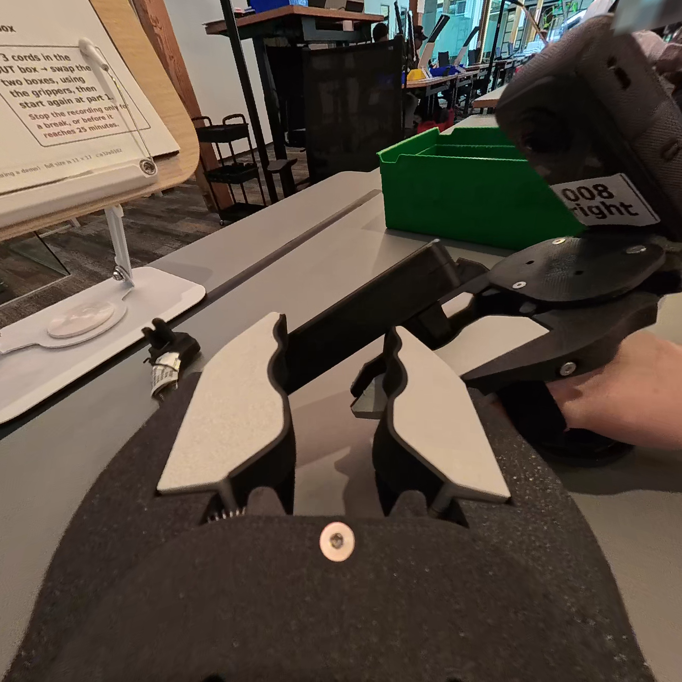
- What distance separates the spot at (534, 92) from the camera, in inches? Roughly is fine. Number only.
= 4
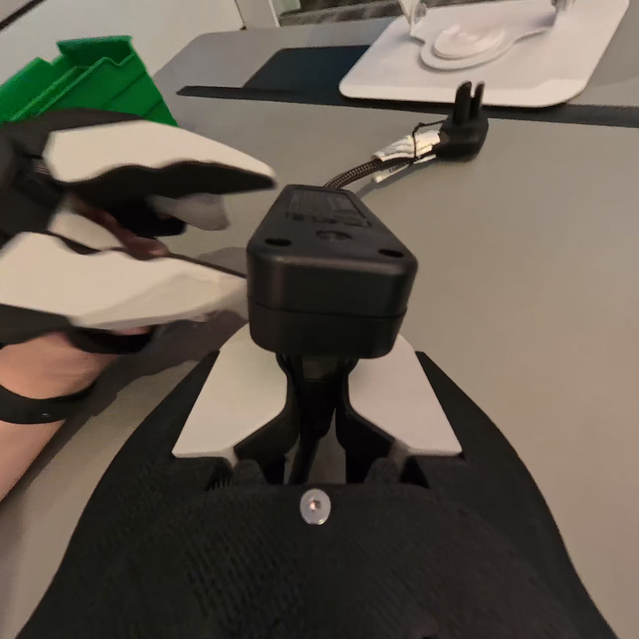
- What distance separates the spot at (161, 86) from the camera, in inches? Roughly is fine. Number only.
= 19
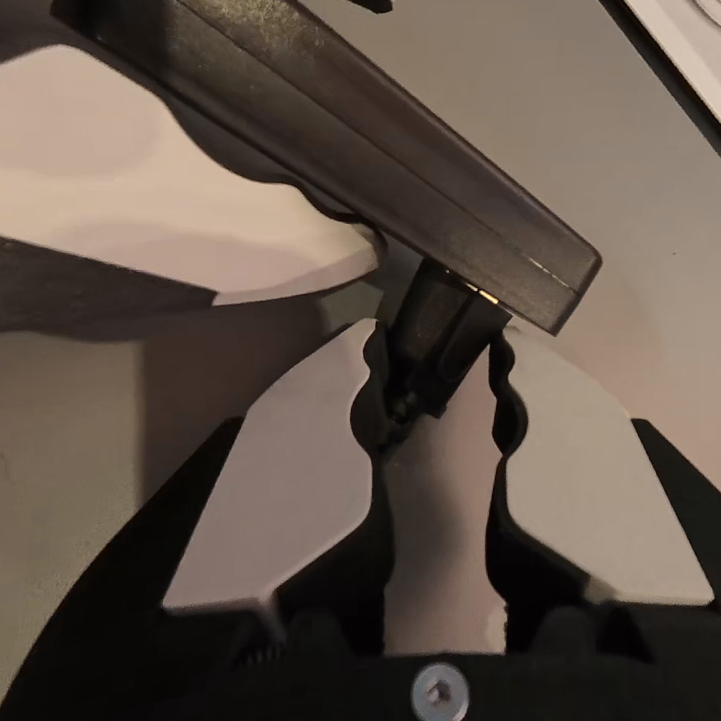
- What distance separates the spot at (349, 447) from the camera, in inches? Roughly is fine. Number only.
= 3
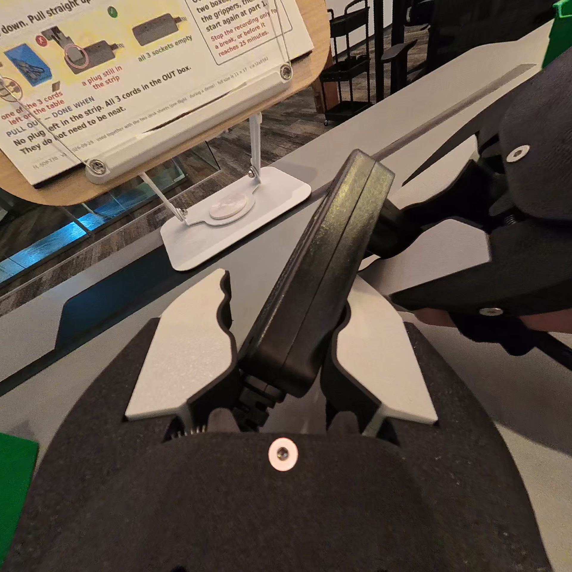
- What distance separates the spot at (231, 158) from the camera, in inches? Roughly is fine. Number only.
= 104
